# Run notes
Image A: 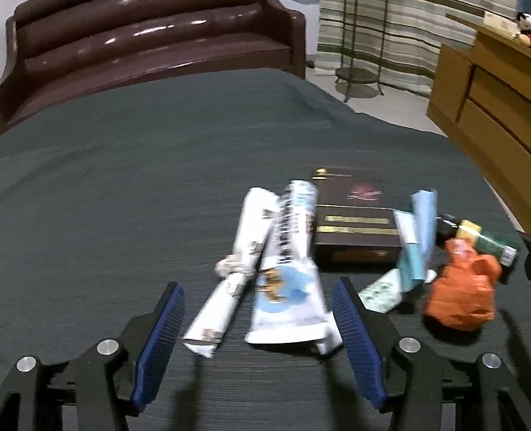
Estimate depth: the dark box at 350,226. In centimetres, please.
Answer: Approx. 17.4 cm.
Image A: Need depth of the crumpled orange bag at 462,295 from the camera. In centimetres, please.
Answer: Approx. 12.4 cm.
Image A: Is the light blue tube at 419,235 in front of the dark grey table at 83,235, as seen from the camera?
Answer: Yes.
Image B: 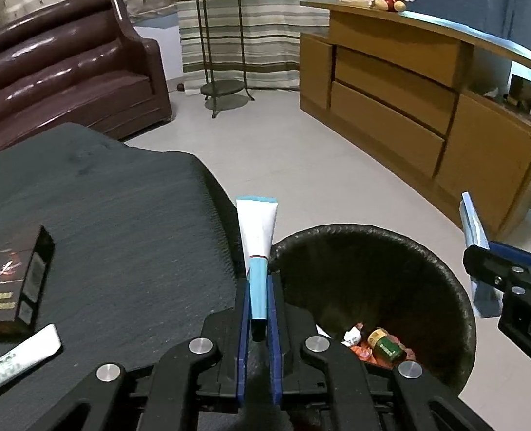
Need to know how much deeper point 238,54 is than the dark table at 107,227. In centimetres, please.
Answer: Approx. 155.4 cm.
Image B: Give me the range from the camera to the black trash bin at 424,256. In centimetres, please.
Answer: Approx. 31.0 cm.
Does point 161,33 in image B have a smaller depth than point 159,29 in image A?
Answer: No.
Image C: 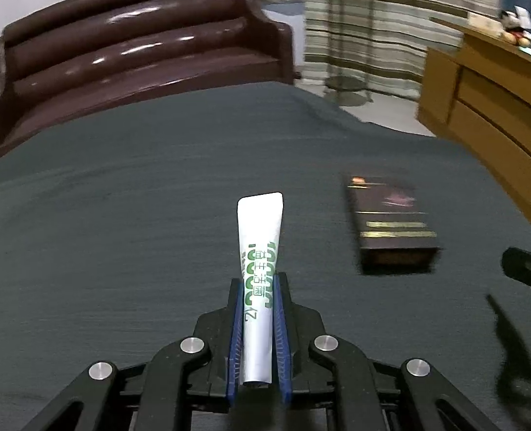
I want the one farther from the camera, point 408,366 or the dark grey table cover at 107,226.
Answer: The dark grey table cover at 107,226.
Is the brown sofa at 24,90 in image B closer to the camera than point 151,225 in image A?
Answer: No.
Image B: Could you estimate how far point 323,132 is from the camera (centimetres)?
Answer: Approx. 151.1 cm.
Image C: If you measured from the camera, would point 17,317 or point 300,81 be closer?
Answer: Point 17,317.
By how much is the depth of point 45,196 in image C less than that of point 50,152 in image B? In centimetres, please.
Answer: 9.6 cm.
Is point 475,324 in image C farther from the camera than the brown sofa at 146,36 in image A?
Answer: No.
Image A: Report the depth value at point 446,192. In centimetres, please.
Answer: Approx. 23.1 cm.
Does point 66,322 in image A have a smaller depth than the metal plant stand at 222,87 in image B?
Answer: Yes.
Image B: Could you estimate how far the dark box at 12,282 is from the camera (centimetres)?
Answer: Approx. 14.3 cm.
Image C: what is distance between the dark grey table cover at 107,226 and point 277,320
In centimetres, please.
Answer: Approx. 18.9 cm.
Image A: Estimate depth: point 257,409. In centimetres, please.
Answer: Approx. 12.3 cm.
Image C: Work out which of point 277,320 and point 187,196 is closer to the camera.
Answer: Point 277,320.
